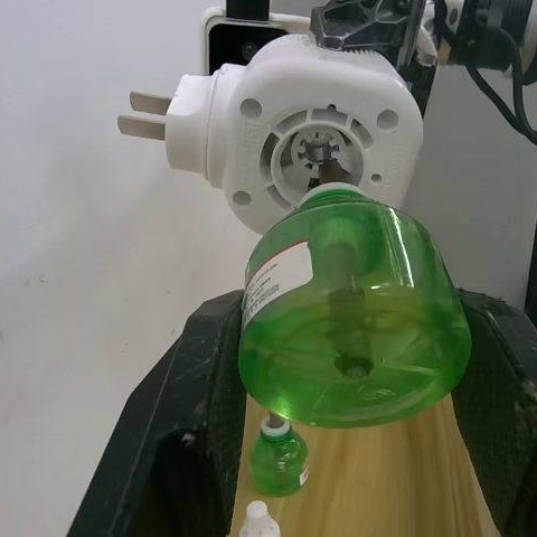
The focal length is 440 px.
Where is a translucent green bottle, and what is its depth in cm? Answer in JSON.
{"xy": [357, 336], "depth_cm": 7.2}
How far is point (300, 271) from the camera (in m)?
0.07
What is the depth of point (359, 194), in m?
0.10
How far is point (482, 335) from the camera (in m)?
0.07
